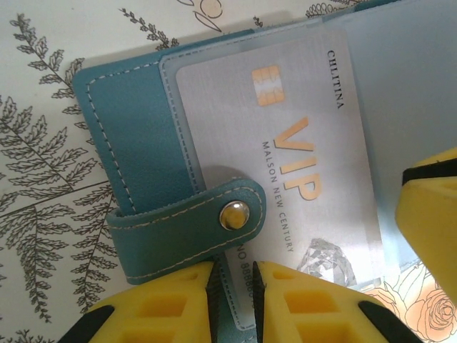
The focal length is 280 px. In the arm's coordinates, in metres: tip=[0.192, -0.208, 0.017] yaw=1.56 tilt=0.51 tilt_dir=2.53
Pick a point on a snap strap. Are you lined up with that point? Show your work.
Snap strap: at (193, 232)
Going straight down, the gripper lands at: (236, 273)
Error right in the image: about -0.016 m
Error up in the image: about 0.018 m
Image right, in the arm's axes = (cos(yaw), sin(yaw)) = (cos(1.56), sin(1.56)) = (0.011, 1.000)
Image up, in the arm's axes = (-sin(yaw), cos(yaw)) = (-1.000, 0.011)
Move = error right * image right + error up * image up = -0.016 * (0.011, 1.000) + 0.018 * (-1.000, 0.011) = (-0.018, -0.016) m
Goal = tip + move = (0.192, -0.208) + (-0.018, -0.016) = (0.174, -0.224) m
Length of the move = sqrt((-0.018)^2 + (-0.016)^2) = 0.024 m
Lined up (within 0.02 m)? 0.024 >= 0.02, so no
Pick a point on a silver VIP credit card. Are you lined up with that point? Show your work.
Silver VIP credit card: at (285, 121)
Going straight down, the gripper lands at: (236, 273)
Error right in the image: about 0.015 m
Error up in the image: about 0.051 m
Image right, in the arm's axes = (cos(yaw), sin(yaw)) = (cos(1.56), sin(1.56)) = (0.011, 1.000)
Image up, in the arm's axes = (-sin(yaw), cos(yaw)) = (-1.000, 0.011)
Move = error right * image right + error up * image up = 0.015 * (0.011, 1.000) + 0.051 * (-1.000, 0.011) = (-0.051, 0.016) m
Goal = tip + move = (0.192, -0.208) + (-0.051, 0.016) = (0.141, -0.192) m
Length of the move = sqrt((-0.051)^2 + 0.016^2) = 0.053 m
Lined up (within 0.02 m)? 0.053 >= 0.02, so no
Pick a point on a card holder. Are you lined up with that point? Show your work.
Card holder: at (136, 143)
Going straight down, the gripper lands at: (236, 273)
Error right in the image: about -0.030 m
Error up in the image: about 0.044 m
Image right, in the arm's axes = (cos(yaw), sin(yaw)) = (cos(1.56), sin(1.56)) = (0.011, 1.000)
Image up, in the arm's axes = (-sin(yaw), cos(yaw)) = (-1.000, 0.011)
Move = error right * image right + error up * image up = -0.030 * (0.011, 1.000) + 0.044 * (-1.000, 0.011) = (-0.044, -0.030) m
Goal = tip + move = (0.192, -0.208) + (-0.044, -0.030) = (0.148, -0.238) m
Length of the move = sqrt((-0.044)^2 + (-0.030)^2) = 0.053 m
Lined up (within 0.02 m)? 0.053 >= 0.02, so no
